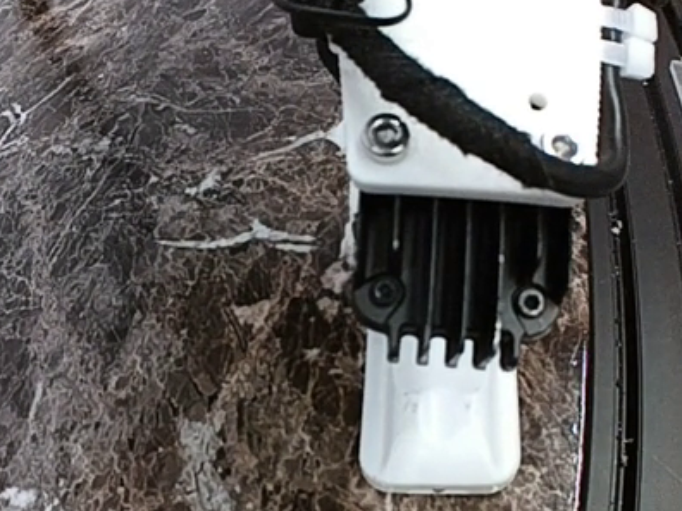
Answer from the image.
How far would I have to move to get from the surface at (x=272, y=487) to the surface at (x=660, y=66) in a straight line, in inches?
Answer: 11.4 in.
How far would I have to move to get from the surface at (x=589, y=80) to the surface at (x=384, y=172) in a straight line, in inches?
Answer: 1.4 in.
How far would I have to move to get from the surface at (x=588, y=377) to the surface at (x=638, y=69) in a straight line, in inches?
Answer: 5.3 in.
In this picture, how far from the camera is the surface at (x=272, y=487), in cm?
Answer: 18.0 cm.
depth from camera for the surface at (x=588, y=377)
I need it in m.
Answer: 0.190 m.
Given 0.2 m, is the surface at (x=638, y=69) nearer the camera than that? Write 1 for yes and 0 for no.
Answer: 1
